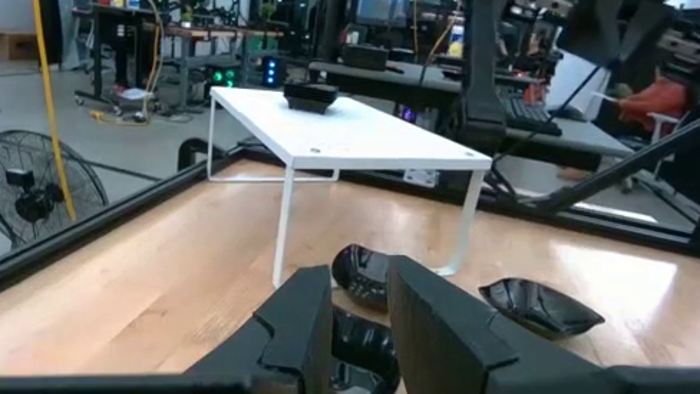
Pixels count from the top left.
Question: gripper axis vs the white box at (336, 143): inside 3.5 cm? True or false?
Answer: false

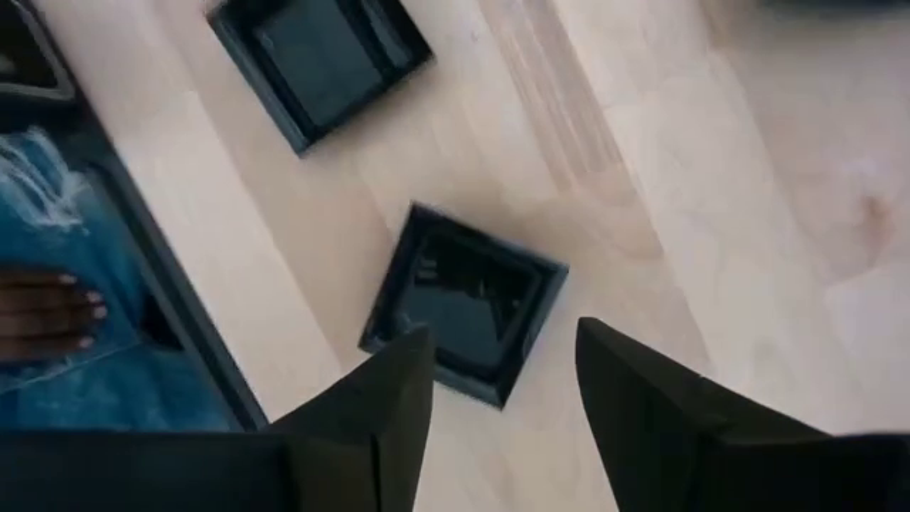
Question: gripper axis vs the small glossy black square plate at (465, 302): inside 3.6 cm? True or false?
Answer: true

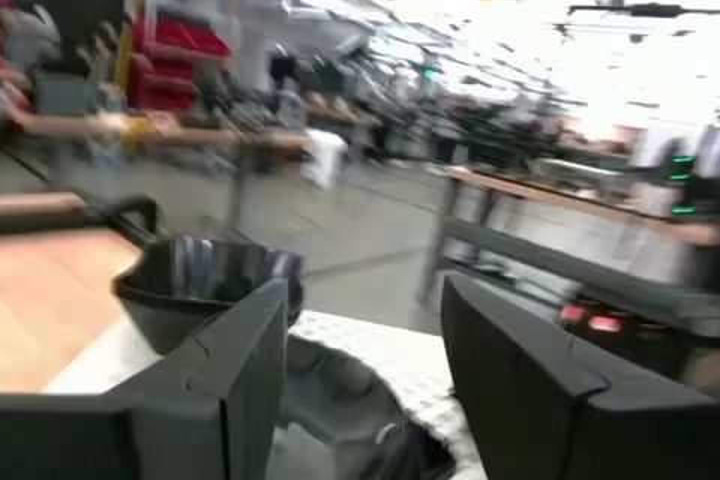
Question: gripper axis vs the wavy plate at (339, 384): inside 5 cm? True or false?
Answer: false

